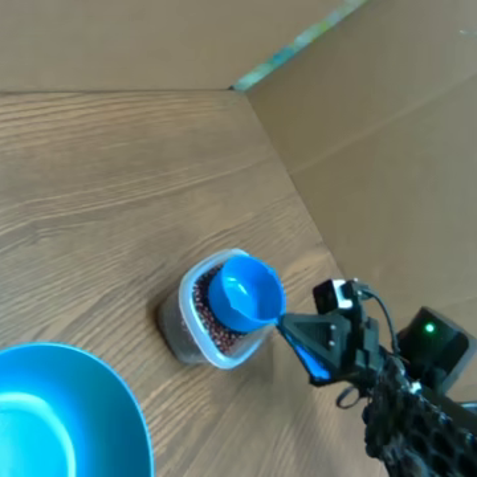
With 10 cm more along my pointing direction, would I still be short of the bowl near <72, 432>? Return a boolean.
true
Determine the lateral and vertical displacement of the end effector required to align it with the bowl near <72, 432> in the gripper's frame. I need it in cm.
left: 9.4 cm, down: 21.9 cm
